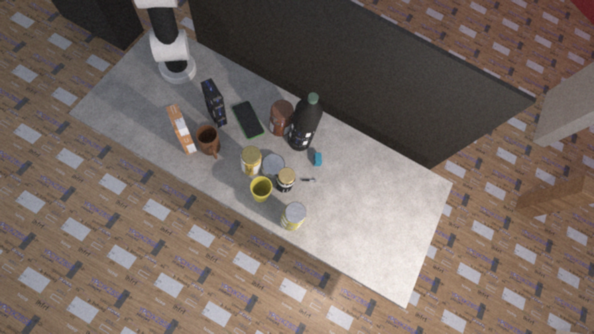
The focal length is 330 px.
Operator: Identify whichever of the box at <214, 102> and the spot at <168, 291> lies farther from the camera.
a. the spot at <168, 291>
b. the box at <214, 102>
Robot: a.
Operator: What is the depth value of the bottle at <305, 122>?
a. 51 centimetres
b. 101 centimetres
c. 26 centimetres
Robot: b.
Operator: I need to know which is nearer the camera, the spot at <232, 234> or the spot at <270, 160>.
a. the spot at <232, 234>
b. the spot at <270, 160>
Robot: b.
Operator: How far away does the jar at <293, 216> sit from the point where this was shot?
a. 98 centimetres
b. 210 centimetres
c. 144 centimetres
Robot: a.
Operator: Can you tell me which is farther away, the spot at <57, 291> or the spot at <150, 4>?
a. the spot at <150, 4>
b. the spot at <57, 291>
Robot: b.
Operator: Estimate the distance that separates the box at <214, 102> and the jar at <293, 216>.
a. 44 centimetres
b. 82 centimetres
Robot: a.
